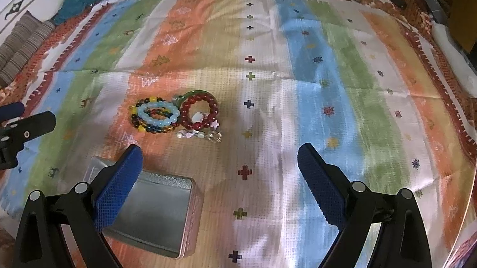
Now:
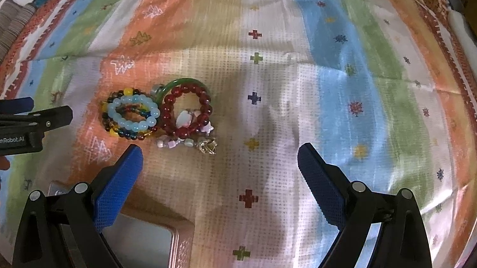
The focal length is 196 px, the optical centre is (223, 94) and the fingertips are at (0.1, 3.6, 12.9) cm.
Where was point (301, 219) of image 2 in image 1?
[285, 188]
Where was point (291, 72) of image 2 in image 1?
[276, 85]
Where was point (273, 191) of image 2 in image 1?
[262, 165]
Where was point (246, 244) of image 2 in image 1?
[243, 206]
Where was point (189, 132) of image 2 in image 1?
[202, 125]
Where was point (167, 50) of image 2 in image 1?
[184, 70]
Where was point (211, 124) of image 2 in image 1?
[218, 122]
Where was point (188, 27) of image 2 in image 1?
[199, 53]
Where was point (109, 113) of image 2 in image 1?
[138, 114]
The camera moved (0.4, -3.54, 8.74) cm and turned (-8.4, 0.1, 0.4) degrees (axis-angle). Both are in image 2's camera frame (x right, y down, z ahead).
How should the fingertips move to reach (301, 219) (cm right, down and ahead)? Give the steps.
Match in image 1: (285, 188)
Lens distortion: too large to triangulate
Estimated depth ≈ 15.6 cm
Right of the camera ≈ 7.8 cm
Down from the camera ≈ 12.6 cm
From the fingertips = (right, down, depth) - fingertips = (7.8, 12.6, 15.6) - (0.1, 3.6, 12.9) = (7.7, 9.0, 2.7) cm
Between the fingers? no
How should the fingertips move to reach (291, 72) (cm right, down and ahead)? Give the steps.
Match in image 1: (276, 85)
Lens distortion: too large to triangulate
Estimated depth ≈ 23.7 cm
Right of the camera ≈ 8.7 cm
Down from the camera ≈ -2.7 cm
From the fingertips = (right, down, depth) - fingertips = (8.7, -2.7, 23.7) - (0.1, 3.6, 12.9) = (8.6, -6.3, 10.8) cm
Between the fingers? no
